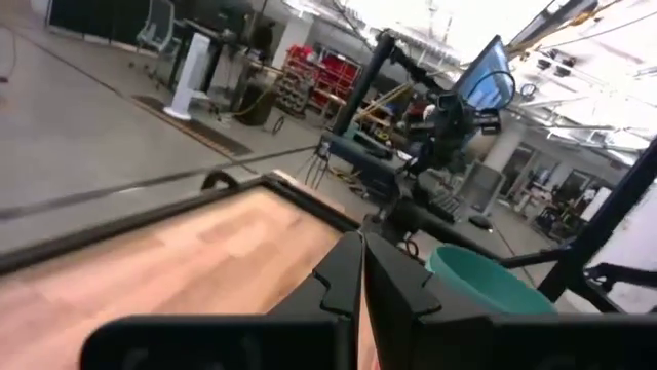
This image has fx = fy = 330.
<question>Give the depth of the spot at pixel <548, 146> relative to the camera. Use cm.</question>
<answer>453.7</answer>
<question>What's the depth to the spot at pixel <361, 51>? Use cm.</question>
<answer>501.7</answer>
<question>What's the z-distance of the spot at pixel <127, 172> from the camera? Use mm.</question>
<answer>2318</answer>
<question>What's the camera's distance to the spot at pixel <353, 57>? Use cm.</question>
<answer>503.3</answer>
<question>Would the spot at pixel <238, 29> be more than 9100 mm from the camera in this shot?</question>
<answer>Nope</answer>
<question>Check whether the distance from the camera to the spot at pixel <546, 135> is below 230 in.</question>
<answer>Yep</answer>
